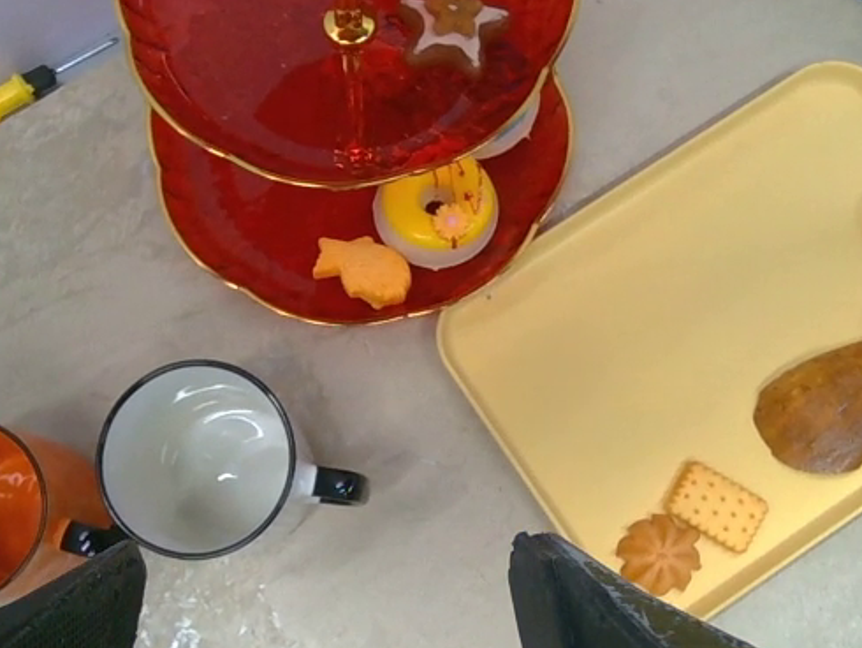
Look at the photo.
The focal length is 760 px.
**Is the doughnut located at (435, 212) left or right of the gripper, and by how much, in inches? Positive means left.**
-1.5

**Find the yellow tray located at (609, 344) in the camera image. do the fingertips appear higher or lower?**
Lower

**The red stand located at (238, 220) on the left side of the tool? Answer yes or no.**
Yes

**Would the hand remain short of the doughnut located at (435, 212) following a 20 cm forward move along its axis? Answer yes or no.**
Yes

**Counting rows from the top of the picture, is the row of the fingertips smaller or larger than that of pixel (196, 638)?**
Smaller

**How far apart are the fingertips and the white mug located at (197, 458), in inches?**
11.3

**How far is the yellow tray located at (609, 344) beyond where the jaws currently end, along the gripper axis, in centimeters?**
23.9

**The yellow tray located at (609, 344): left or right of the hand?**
right

